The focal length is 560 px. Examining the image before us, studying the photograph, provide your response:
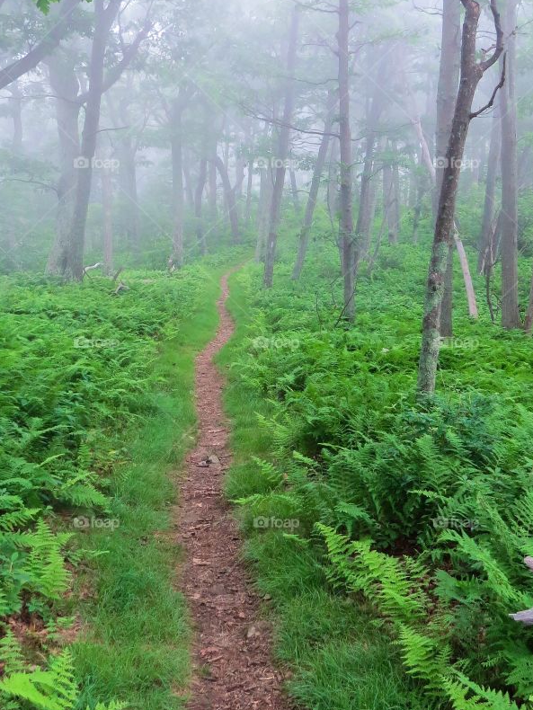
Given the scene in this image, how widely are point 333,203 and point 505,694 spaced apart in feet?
141

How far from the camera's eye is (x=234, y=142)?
1631 inches

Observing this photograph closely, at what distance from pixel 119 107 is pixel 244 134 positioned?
9.98 m

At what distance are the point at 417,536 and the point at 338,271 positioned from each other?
67.0 ft

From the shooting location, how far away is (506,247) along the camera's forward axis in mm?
14262

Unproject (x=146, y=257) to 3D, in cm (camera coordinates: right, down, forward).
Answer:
(-765, -627, 3490)

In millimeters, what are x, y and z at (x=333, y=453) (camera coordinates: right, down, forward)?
(736, 1062, 6409)

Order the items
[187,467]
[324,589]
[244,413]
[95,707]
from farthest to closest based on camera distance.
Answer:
1. [244,413]
2. [187,467]
3. [324,589]
4. [95,707]

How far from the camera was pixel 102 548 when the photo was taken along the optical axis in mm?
5076

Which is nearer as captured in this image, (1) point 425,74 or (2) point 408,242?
(2) point 408,242

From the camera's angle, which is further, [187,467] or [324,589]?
[187,467]

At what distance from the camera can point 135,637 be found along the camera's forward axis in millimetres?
4233

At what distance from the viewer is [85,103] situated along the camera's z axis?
2249 centimetres

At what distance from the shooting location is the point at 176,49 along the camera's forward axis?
2482 centimetres

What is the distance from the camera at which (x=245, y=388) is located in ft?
32.2

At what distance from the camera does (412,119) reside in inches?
924

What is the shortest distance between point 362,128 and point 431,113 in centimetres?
1042

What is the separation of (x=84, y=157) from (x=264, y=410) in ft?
47.1

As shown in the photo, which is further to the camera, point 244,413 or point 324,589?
point 244,413

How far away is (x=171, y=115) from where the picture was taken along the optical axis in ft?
105

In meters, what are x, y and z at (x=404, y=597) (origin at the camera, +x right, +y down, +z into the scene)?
(0.91, 1.59, 3.96)

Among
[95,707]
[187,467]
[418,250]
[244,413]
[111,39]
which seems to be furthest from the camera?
[418,250]

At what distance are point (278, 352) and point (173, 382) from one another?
198cm
